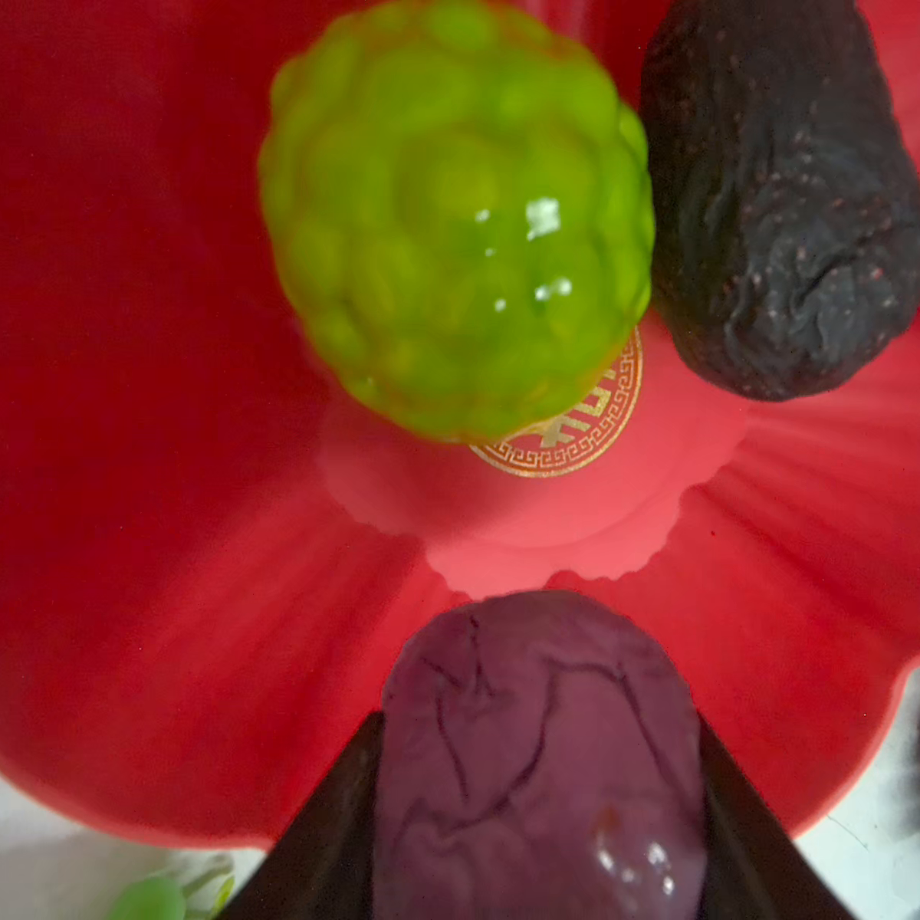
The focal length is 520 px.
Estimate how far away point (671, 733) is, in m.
0.076
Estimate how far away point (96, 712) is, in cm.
10.3
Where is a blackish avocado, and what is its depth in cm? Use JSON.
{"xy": [793, 257], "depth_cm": 10.2}
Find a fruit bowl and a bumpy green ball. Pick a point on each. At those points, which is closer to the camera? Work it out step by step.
Fruit bowl: at (189, 544), depth ≈ 11.8 cm
Bumpy green ball: at (455, 189), depth ≈ 7.1 cm
Depths: 7.1 < 11.8
Closer to the camera: bumpy green ball
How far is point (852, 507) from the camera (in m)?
0.160
